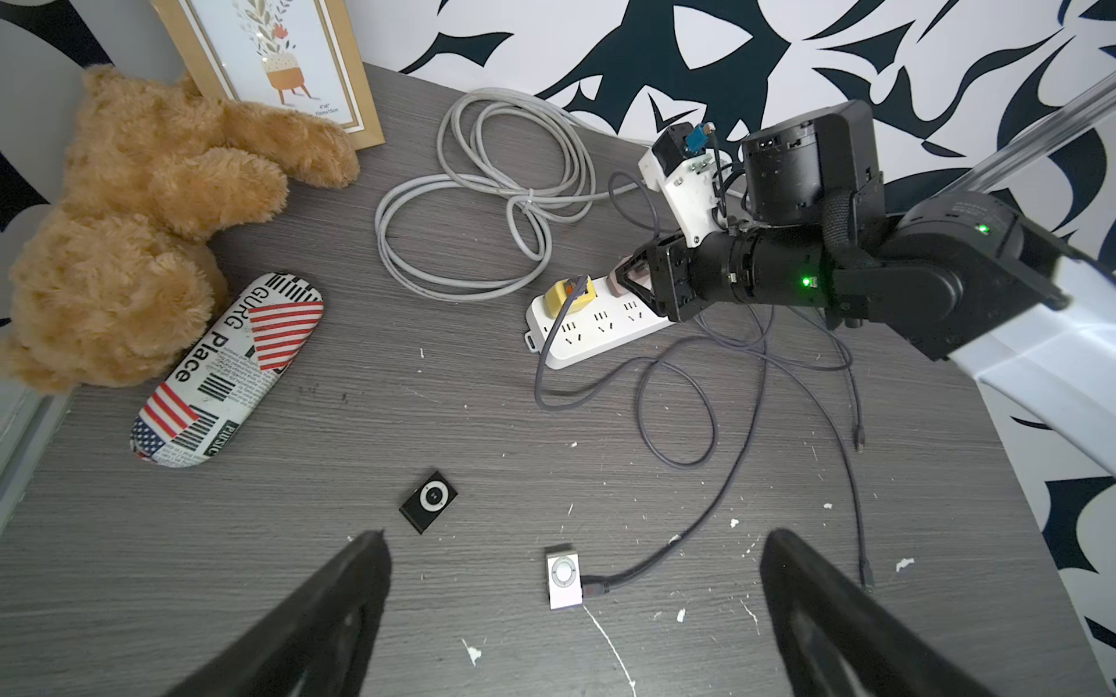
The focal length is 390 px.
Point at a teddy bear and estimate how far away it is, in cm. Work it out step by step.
Pixel: (133, 242)
Edge pixels: (124, 386), (230, 100)
Apparent size = √((230 − 124)² + (386 − 100)²) = 305 px
Physical size ≈ 23.3 cm
Distance = focal length × physical size ÷ apparent size = 390 × 23.3 ÷ 305 = 29.8 cm
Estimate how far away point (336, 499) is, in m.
0.321
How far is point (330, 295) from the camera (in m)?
0.382
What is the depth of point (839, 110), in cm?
22.5
